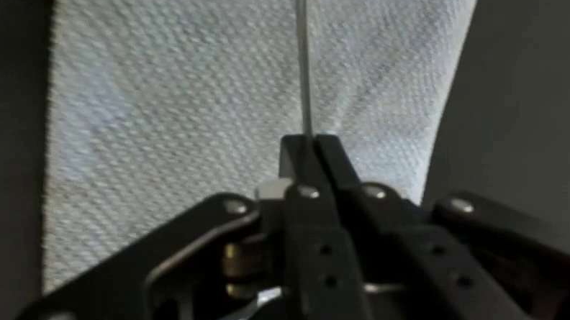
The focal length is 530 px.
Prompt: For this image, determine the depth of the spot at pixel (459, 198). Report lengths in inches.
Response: 5.1 inches

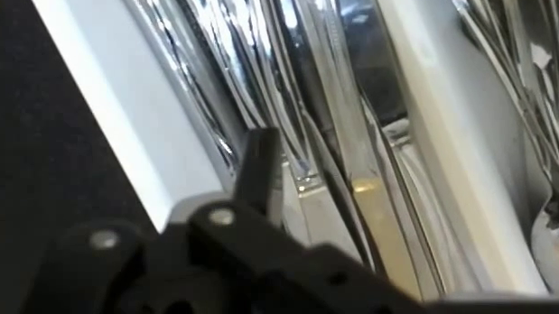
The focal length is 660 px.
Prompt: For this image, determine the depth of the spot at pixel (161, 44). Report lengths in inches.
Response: 8.8 inches

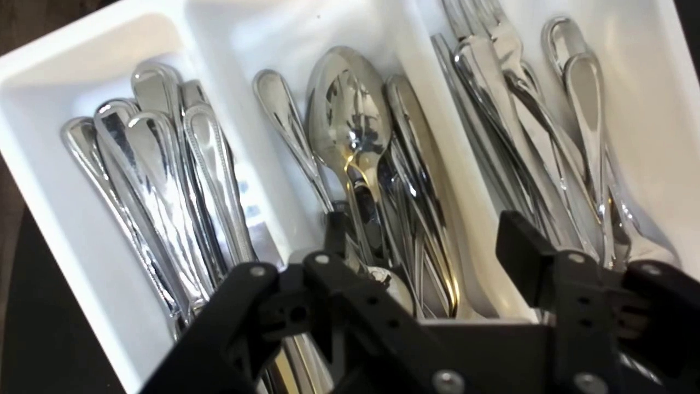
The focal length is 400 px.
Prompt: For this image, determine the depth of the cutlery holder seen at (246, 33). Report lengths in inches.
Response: 8.1 inches

